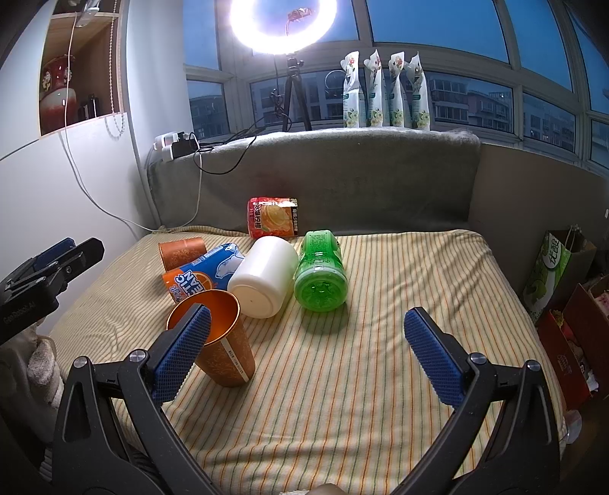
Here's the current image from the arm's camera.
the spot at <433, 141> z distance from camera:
15 inches
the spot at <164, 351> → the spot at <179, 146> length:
23 inches
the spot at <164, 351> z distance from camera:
3 inches
